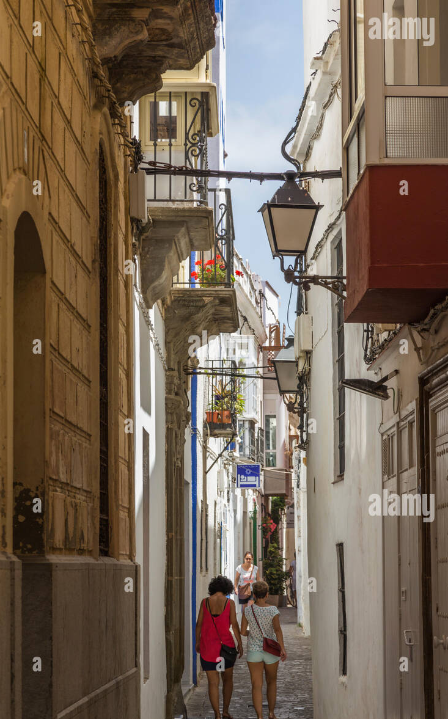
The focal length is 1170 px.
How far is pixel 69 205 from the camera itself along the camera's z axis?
20.6 feet

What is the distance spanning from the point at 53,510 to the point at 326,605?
7.94 metres

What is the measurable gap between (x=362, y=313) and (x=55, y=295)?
2476 millimetres

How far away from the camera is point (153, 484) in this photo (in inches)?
461

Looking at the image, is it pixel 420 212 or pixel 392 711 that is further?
pixel 392 711

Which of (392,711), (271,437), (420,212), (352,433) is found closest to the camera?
(420,212)

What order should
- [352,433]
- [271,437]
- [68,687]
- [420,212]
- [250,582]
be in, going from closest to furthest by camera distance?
[68,687], [420,212], [352,433], [250,582], [271,437]

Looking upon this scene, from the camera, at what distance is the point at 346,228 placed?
314 inches

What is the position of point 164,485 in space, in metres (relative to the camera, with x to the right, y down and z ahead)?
(-0.67, 1.43, 13.28)

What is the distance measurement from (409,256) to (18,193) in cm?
284

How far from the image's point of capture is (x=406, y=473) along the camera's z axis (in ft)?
27.5

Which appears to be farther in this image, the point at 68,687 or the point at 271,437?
the point at 271,437

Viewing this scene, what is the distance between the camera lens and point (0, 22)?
4446 millimetres

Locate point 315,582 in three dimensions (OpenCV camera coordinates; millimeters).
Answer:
(1108, 2697, 14146)

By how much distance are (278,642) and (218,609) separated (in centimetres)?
81

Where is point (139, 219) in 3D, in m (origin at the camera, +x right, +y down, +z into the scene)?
(-0.68, -1.13, 9.50)

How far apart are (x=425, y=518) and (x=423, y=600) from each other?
1.77 ft

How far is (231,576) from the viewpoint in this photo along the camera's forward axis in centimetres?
3326

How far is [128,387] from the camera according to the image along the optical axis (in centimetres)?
883

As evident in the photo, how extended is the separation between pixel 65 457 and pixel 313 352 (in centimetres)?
851

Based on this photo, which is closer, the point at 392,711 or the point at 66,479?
the point at 66,479

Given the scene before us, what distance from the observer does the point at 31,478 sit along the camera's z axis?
535cm

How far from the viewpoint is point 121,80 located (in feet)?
27.0
